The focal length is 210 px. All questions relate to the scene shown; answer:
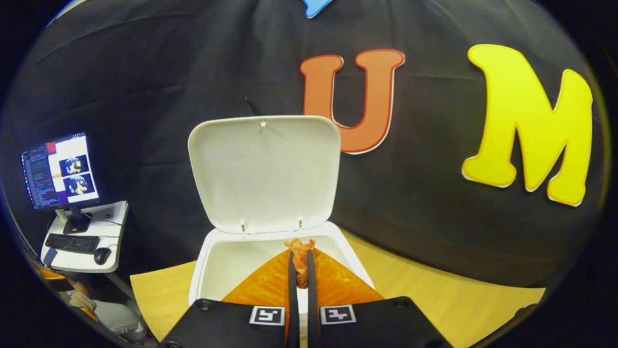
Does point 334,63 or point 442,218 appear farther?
point 334,63

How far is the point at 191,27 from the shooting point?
505mm

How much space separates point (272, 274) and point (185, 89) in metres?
0.796

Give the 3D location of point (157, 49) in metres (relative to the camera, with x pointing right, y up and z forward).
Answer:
(-0.647, 0.596, 0.523)

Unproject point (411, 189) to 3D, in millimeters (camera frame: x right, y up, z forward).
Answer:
(224, -40, 407)

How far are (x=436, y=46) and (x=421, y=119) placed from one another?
18.5 cm

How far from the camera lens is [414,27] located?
283mm

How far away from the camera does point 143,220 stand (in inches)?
31.58

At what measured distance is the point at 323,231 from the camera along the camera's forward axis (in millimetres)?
308

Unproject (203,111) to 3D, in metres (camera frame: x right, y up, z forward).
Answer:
(-0.400, 0.265, 0.663)

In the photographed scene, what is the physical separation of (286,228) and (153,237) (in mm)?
1043

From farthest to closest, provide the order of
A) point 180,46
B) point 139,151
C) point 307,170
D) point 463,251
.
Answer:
point 139,151
point 180,46
point 463,251
point 307,170

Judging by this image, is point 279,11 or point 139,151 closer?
point 279,11

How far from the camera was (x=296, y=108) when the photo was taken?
0.600m

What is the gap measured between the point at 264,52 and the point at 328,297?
84.2 centimetres

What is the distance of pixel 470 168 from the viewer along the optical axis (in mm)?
297

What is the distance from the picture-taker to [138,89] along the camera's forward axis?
605mm

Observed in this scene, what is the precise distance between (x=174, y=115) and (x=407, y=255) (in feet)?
3.130

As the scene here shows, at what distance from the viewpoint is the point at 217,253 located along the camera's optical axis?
0.273 metres

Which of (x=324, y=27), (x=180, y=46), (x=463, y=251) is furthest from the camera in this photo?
(x=180, y=46)

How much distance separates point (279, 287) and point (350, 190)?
458 millimetres

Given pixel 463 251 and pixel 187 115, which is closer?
pixel 463 251

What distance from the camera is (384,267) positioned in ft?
1.643
